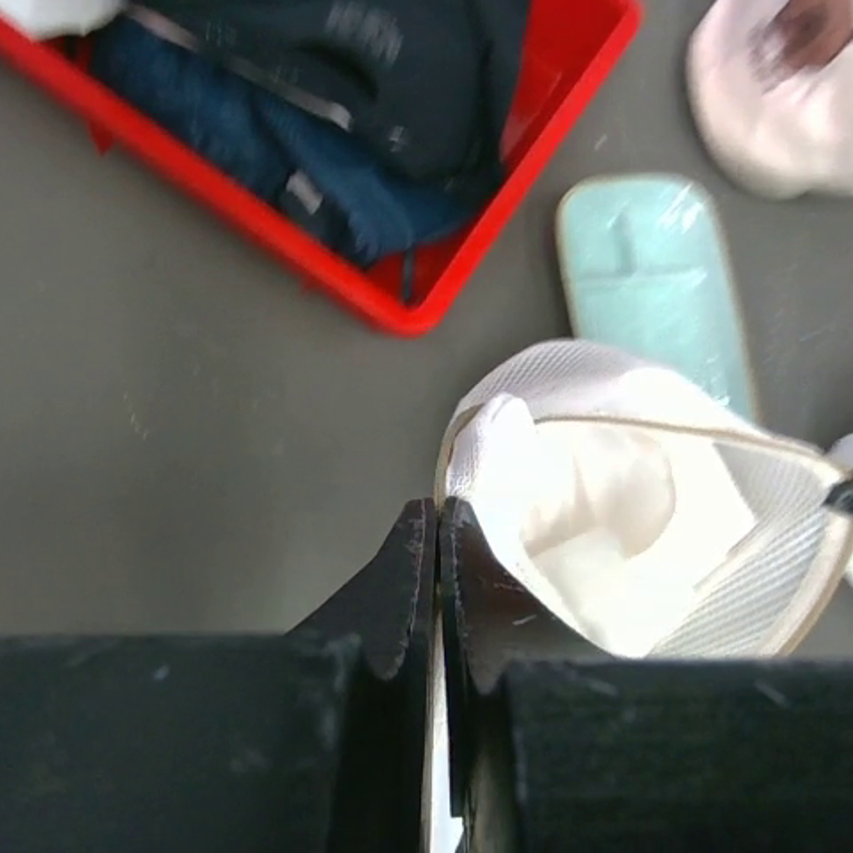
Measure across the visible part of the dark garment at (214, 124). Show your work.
Real span ≈ 21.7 cm
Opposite edges: (91, 59), (430, 239)
Span in the image = sqrt((430 - 91)^2 + (239 - 59)^2) = 384 px
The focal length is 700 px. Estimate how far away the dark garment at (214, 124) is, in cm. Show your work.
Depth = focal length * real span / span in the image = 700 * 21.7 / 384 = 39.6 cm
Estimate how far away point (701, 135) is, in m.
0.554
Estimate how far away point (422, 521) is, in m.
0.128
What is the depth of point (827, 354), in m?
0.562
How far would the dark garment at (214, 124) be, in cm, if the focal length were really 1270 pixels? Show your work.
Depth = focal length * real span / span in the image = 1270 * 21.7 / 384 = 71.8 cm
